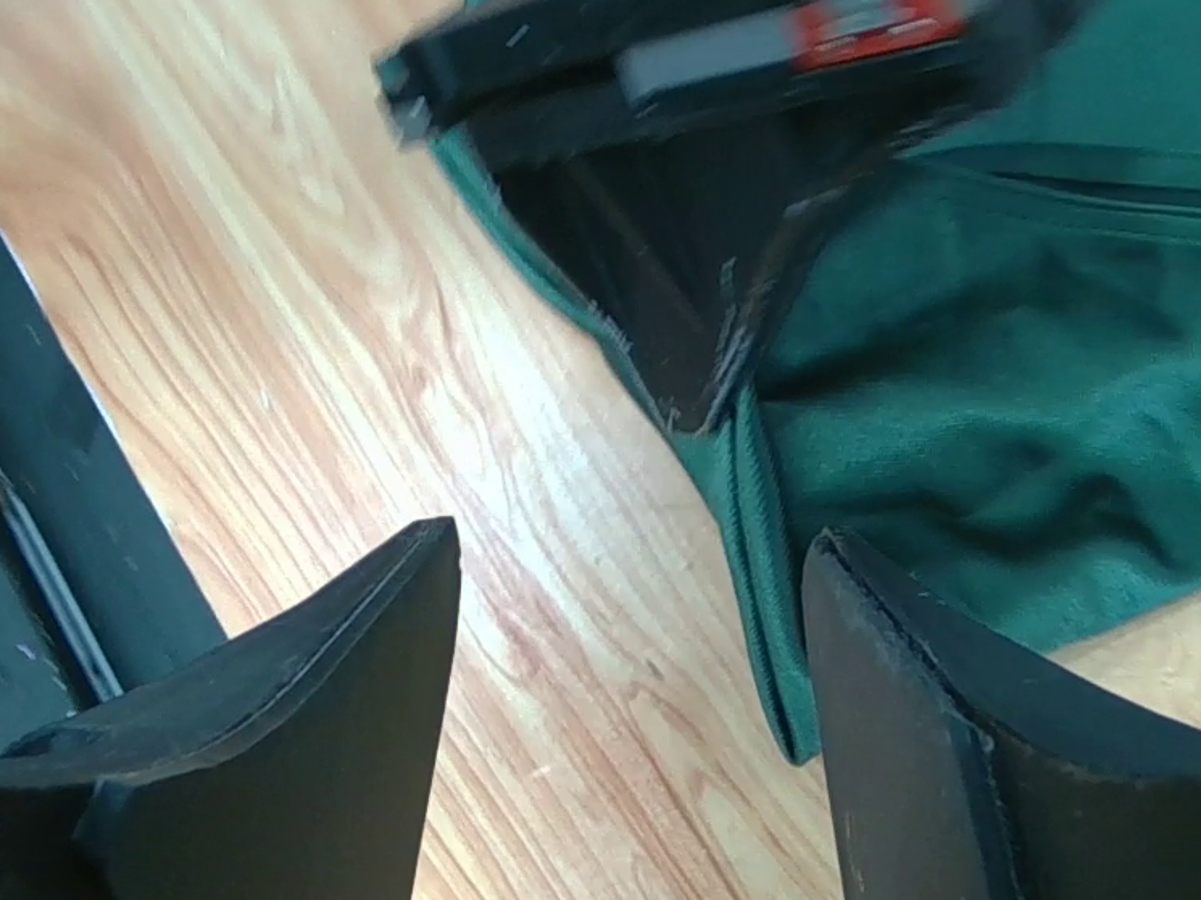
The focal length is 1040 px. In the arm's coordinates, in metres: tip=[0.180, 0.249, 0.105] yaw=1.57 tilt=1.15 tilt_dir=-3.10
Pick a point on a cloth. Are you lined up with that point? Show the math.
Cloth: pixel (1190, 292)
Where the gripper would land, going straight down: (672, 615)
Error right in the image ≈ 0.120 m
Error up in the image ≈ 0.069 m
Image right, in the arm's axes = (cos(yaw), sin(yaw)) = (cos(1.57), sin(1.57)) = (0.001, 1.000)
Image up, in the arm's axes = (-sin(yaw), cos(yaw)) = (-1.000, 0.001)
Move = error right × image right + error up × image up = 0.120 × (0.001, 1.000) + 0.069 × (-1.000, 0.001) = (-0.069, 0.120) m
Goal = tip + move = (0.180, 0.249) + (-0.069, 0.120) = (0.111, 0.369) m
Distance to move = √((-0.069)² + 0.120²) = 0.138 m
Lined up (within 0.02 m)? 0.138 ≥ 0.02, so no
